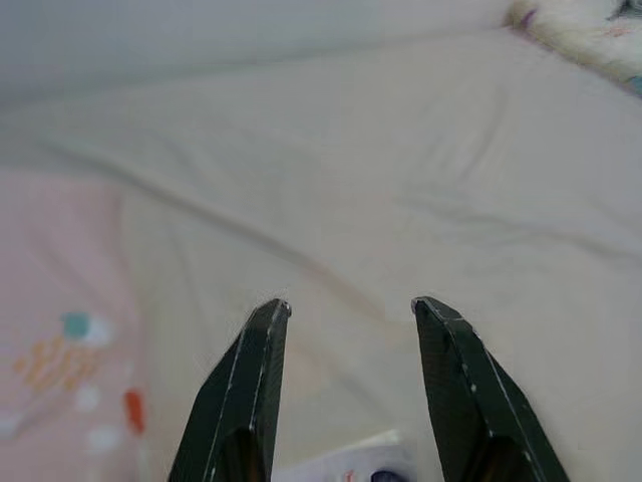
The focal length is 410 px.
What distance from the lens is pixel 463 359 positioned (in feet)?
0.262

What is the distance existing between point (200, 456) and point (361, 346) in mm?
358

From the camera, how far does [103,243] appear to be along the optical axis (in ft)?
1.458

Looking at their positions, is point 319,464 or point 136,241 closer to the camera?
point 319,464

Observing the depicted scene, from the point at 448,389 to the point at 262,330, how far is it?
0.041m

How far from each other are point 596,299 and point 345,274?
11.25 inches

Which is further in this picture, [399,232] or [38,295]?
[399,232]

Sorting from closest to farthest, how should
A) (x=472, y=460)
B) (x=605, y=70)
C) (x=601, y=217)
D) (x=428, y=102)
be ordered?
(x=472, y=460) → (x=601, y=217) → (x=428, y=102) → (x=605, y=70)

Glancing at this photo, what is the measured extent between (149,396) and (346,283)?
0.742ft

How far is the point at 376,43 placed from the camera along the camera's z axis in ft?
2.890

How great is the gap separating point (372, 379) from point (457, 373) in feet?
1.063

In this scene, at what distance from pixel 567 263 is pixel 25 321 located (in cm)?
55.7

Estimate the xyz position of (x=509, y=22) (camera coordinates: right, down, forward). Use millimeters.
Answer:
(462, -538, 979)

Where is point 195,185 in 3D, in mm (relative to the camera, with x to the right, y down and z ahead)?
(-174, -80, 566)

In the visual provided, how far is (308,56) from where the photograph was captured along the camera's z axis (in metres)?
0.845

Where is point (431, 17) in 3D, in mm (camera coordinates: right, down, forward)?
(254, -512, 913)

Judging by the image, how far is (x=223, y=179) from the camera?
0.575 meters

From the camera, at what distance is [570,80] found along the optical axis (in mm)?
824

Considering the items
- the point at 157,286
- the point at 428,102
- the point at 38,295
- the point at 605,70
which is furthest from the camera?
the point at 605,70

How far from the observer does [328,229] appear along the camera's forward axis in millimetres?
512

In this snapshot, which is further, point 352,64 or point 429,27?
point 429,27

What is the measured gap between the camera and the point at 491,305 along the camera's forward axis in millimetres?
445

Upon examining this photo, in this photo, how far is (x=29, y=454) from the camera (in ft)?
0.852
